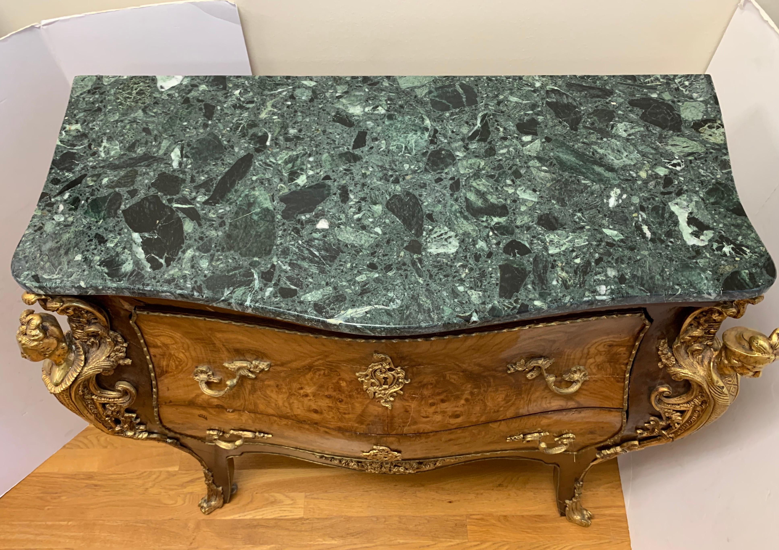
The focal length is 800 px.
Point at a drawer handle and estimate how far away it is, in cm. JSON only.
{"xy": [231, 383], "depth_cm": 138.4}
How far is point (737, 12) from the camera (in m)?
1.568
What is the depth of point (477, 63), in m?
1.707
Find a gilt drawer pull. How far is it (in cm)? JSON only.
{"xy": [549, 377], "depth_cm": 135.5}
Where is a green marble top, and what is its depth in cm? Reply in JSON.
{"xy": [394, 200], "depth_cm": 131.1}
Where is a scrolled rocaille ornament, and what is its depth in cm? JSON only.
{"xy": [80, 361], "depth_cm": 134.3}
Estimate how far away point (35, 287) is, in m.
1.216
